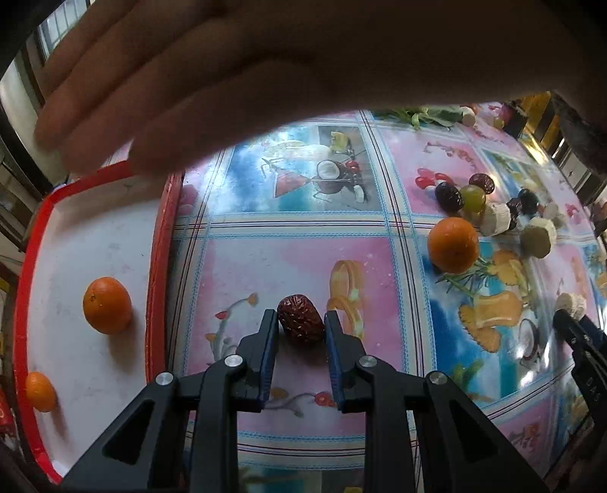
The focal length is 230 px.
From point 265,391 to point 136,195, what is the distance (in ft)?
0.619

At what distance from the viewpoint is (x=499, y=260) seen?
132mm

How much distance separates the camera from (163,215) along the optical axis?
0.120 metres

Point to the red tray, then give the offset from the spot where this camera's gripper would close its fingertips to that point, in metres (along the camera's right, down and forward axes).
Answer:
(159, 265), offset (-0.076, -0.030, -0.021)

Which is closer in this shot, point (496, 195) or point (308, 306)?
point (308, 306)

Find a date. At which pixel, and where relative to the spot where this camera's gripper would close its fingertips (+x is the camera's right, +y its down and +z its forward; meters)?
(299, 319), offset (0.000, -0.005, -0.023)

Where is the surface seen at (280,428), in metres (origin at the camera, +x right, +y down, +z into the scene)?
(-0.011, 0.087, 0.095)

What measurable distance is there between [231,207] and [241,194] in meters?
0.013

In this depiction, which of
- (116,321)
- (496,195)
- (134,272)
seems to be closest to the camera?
(116,321)

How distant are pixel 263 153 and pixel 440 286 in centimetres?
17.3

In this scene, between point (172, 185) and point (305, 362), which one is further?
point (172, 185)

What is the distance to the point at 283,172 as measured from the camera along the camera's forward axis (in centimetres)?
17.6

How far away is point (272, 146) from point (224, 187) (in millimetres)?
60

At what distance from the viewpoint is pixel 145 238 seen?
0.467ft

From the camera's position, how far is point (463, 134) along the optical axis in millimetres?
214

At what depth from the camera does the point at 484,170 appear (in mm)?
181

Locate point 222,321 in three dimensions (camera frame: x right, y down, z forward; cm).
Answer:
(-4.4, 3.7, 12.4)

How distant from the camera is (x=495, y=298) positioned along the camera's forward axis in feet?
0.392

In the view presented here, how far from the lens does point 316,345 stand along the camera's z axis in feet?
0.380
